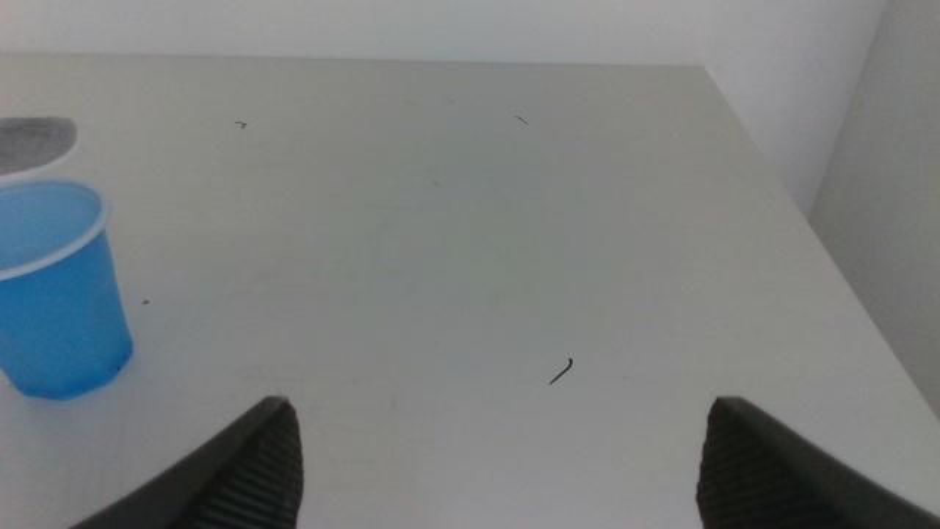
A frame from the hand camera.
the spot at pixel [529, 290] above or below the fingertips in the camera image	Above
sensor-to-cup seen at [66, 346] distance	27.2 cm
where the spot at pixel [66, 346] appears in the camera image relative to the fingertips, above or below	Above
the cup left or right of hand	Left
